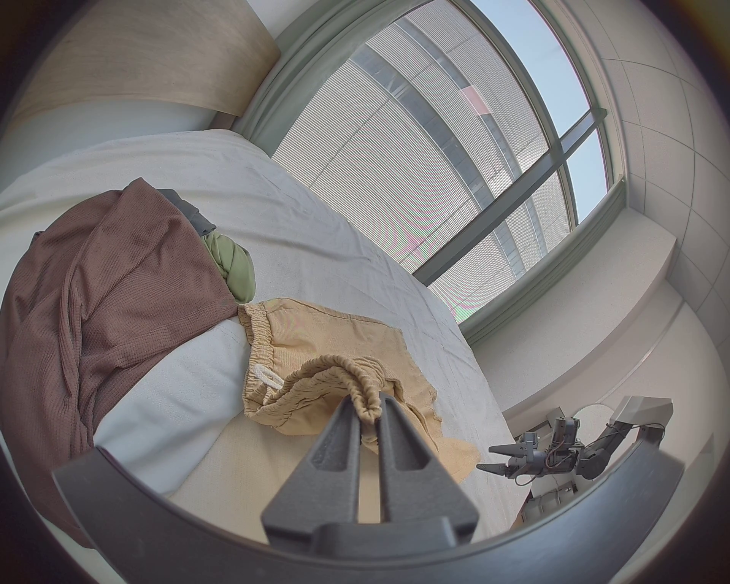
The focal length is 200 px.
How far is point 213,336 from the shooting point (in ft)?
0.592

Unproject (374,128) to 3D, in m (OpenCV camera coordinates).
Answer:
(0.051, -0.928, 0.916)

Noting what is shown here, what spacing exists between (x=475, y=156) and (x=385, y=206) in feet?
2.364

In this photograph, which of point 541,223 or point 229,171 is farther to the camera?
point 541,223

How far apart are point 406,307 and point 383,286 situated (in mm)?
136

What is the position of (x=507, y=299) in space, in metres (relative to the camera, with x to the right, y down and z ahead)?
(1.330, 0.061, 1.609)

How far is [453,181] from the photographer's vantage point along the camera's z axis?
1.158m

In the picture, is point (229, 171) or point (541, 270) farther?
point (541, 270)

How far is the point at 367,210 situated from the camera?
1221mm

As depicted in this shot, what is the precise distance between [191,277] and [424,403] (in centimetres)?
51.9

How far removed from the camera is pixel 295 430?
143 millimetres

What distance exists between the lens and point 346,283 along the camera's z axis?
0.565m

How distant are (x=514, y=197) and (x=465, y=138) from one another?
0.574m

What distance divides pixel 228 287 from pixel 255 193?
0.403 meters

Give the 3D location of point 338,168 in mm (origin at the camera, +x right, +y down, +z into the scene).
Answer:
(-157, -730, 1037)

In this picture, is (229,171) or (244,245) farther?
(229,171)

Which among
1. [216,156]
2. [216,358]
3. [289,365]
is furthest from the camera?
[216,156]

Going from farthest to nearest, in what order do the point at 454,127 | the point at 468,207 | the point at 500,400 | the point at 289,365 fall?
the point at 500,400 > the point at 468,207 > the point at 454,127 > the point at 289,365

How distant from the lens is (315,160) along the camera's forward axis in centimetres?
98.4

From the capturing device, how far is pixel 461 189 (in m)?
1.202

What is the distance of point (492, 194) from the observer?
1.239m

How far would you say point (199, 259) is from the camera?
206 mm

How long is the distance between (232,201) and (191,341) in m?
0.389
